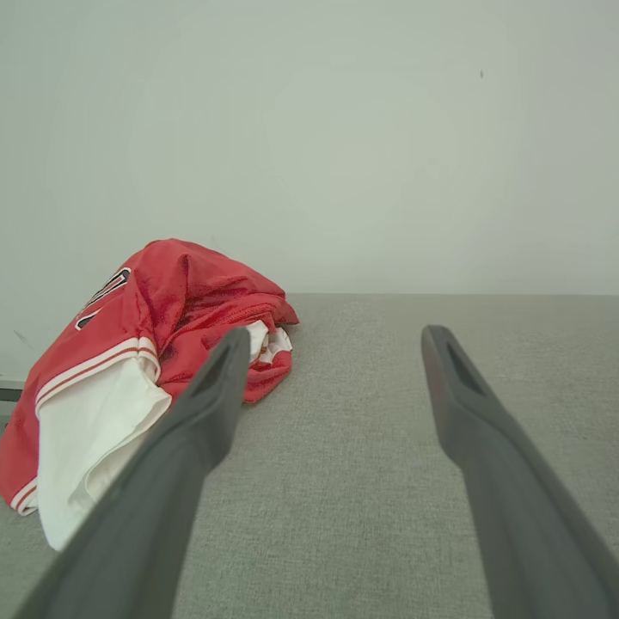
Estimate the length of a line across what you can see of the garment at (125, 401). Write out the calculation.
Physical size ~ 24.7 cm
Edge pixels: (18, 513), (252, 270)
Size in pixels = sqrt((252 - 18)**2 + (513 - 270)**2) = 337 px
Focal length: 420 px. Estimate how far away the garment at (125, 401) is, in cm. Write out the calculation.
Depth = focal length * physical size / size in pixels = 420 * 24.7 / 337 = 30.8 cm
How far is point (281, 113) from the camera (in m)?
0.602
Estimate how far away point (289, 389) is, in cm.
35.6
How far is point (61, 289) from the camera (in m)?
0.792
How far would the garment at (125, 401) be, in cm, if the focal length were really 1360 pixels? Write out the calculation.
Depth = focal length * physical size / size in pixels = 1360 * 24.7 / 337 = 99.7 cm
